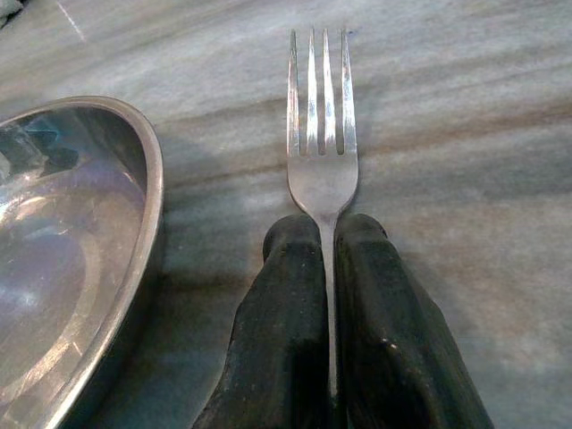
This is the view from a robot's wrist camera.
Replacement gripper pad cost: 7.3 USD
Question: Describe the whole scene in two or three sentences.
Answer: A dark two-fingered gripper reaches in from the bottom of the view, with a four-tined metal fork between its fingers. To the left is part of a shiny metal bowl or dish, and everything is above a grey surface with brownish streaks.

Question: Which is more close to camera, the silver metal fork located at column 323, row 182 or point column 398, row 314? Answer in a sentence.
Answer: Of the silver metal fork located at column 323, row 182 and point column 398, row 314, the camera is closer to point column 398, row 314.

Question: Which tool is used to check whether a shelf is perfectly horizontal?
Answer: A spirit level

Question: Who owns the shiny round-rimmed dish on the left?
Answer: Can't tell from the photo

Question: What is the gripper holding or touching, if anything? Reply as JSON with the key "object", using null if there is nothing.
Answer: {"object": "fork"}

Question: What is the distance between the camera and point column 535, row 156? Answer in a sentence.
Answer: The z-distance from the camera to point column 535, row 156 is 3.9 inches.

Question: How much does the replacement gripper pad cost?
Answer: 7.3 USD

